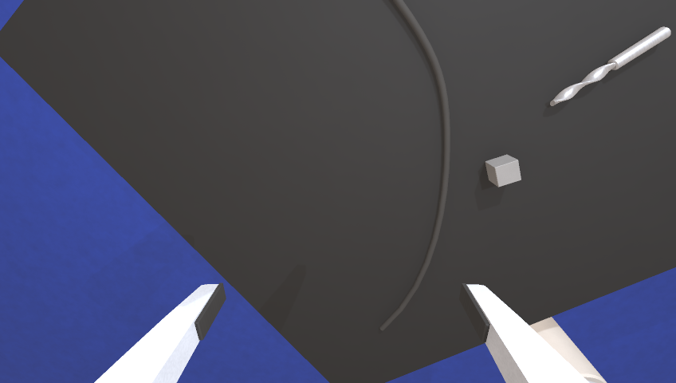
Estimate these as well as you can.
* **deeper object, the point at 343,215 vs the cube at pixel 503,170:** the point at 343,215
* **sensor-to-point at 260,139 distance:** 31 cm
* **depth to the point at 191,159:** 32 cm
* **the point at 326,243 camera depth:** 36 cm
